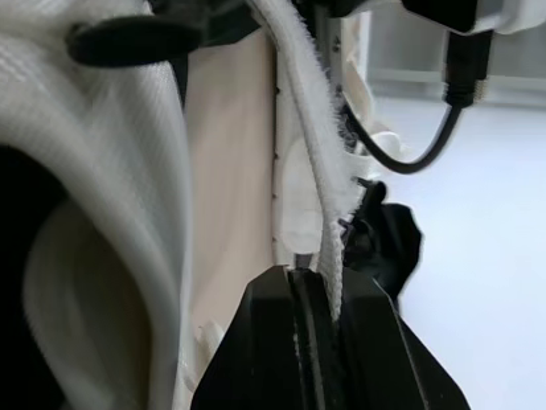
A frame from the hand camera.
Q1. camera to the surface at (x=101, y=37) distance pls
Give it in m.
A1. Approximately 0.065 meters.

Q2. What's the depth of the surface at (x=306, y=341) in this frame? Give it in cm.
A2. 6.7 centimeters or so.

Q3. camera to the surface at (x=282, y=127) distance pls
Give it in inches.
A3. It's about 15.9 inches away.

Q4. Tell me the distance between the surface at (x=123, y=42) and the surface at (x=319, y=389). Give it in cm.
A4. It comes to 4.9 centimeters.

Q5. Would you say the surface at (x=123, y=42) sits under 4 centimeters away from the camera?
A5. nope

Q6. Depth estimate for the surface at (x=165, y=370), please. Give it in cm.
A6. Depth: 8.9 centimeters.

